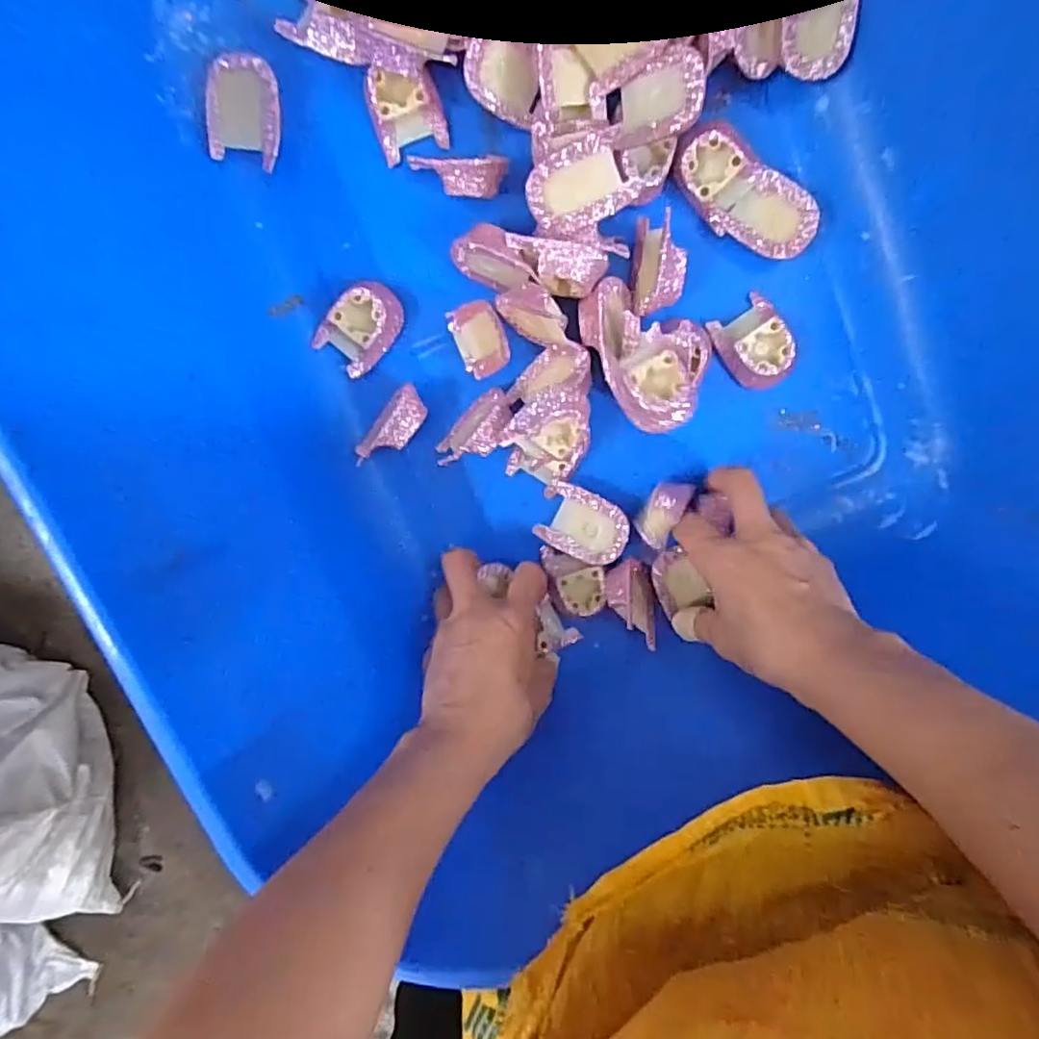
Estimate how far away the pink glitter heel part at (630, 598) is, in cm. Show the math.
Opposite edges: (631, 556), (650, 650)
Real size ≈ 6.0 cm
Apparent size = sqrt((650 - 631)^2 + (650 - 556)^2) = 96 px
Focal length ≈ 630 px
Depth = focal length * real size / apparent size = 630 * 6.0 / 96 = 39.4 cm
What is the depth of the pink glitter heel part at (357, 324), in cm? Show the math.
Opposite edges: (402, 304), (347, 373)
Real size ≈ 5.4 cm
Apparent size = sqrt((402 - 347)^2 + (373 - 304)^2) = 88 px
Depth = focal length * real size / apparent size = 630 * 5.4 / 88 = 38.7 cm
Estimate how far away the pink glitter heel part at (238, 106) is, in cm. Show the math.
Opposite edges: (264, 59), (264, 169)
Real size ≈ 6.3 cm
Apparent size = 169 - 59 = 110 px
Depth = focal length * real size / apparent size = 630 * 6.3 / 110 = 36.1 cm
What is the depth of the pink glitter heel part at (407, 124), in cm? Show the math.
Opposite edges: (371, 67), (400, 162)
Real size ≈ 5.7 cm
Apparent size = sqrt((400 - 371)^2 + (162 - 67)^2) = 99 px
Depth = focal length * real size / apparent size = 630 * 5.7 / 99 = 36.3 cm
